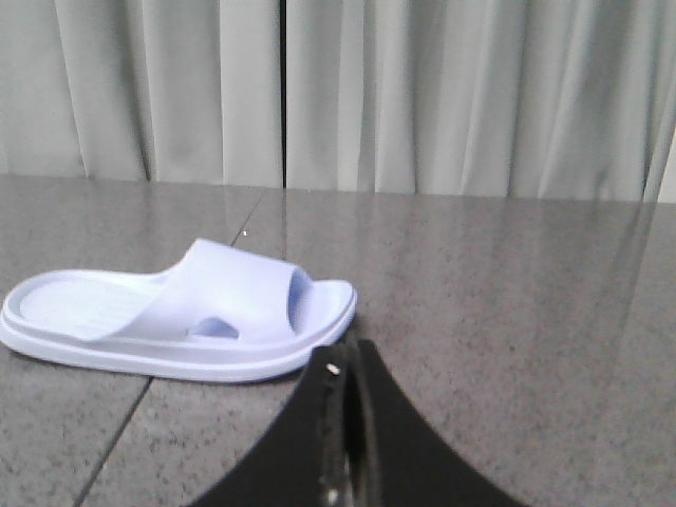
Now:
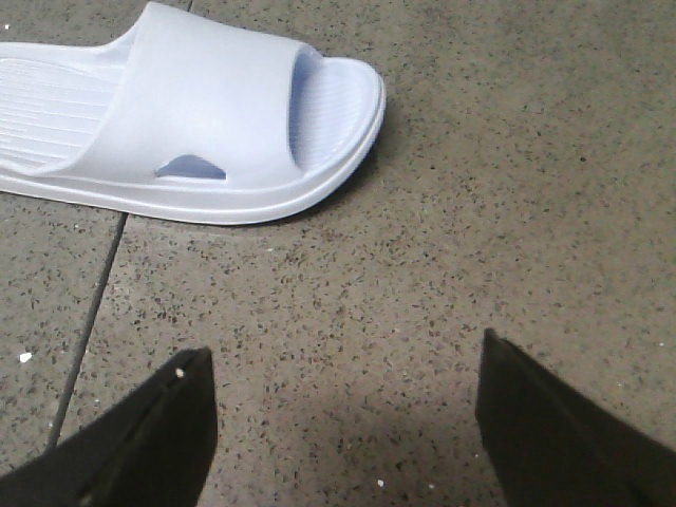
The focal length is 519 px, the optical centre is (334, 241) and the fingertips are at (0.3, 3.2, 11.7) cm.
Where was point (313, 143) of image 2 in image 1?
[305, 321]
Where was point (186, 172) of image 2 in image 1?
[209, 334]
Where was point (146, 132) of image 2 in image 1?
[186, 301]
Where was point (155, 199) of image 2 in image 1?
[181, 358]
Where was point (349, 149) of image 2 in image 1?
[330, 322]
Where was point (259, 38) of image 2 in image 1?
[270, 262]
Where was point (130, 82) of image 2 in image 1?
[177, 278]
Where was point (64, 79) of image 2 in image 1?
[122, 294]
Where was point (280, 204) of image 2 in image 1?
[278, 359]
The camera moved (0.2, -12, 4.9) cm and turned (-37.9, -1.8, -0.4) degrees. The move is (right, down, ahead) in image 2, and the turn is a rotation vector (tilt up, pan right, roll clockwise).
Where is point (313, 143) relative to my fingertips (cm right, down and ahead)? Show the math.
Same point in image 1: (305, 321)
Lens distortion: small
Without the rotation = (305, 321) rotated by (37.9, 1.8, 0.4) degrees = (320, -48)
Shift in y = -48 - 143 = -191 px
Pixels from centre = -48 - 241 = -289 px
Depth = (focal length * move down - pixels from centre * move ahead) / shift = (519 * (-12) - (-289) * 4.9) / (-191) = (-6228 - (-1416.1)) / (-191) = -4811.9 / (-191) = 25.2 cm
Right of the camera = (x - centre x) * depth / focal length = (313 - 334) * 25.2 / 519 = -1.0 cm
Down from the camera = (y - centre y) * depth / focal length = (143 - 241) * 25.2 / 519 = -4.8 cm
Offset = (right, down, depth) - fingertips = (-1.0, -4.8, 25.2) - (0.3, 3.2, 11.7) = (-1.3, -8.0, 13.5) cm
Would the fingertips close on that exact spot? no
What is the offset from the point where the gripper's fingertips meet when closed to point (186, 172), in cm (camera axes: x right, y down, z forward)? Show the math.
Same point in image 1: (209, 334)
Lens distortion: small
Without the rotation = (209, 334) rotated by (37.9, 1.8, 0.4) degrees = (214, -32)
Shift in y = -32 - 172 = -204 px
Pixels from centre = -32 - 241 = -273 px
Depth = (focal length * move down - pixels from centre * move ahead) / shift = (519 * (-12) - (-273) * 4.9) / (-204) = (-6228 - (-1337.7)) / (-204) = -4890.3 / (-204) = 24.0 cm
Right of the camera = (x - centre x) * depth / focal length = (186 - 334) * 24.0 / 519 = -6.8 cm
Down from the camera = (y - centre y) * depth / focal length = (172 - 241) * 24.0 / 519 = -3.2 cm
Offset = (right, down, depth) - fingertips = (-6.8, -3.2, 24.0) - (0.3, 3.2, 11.7) = (-7.1, -6.4, 12.3) cm
Would the fingertips close on that exact spot? no
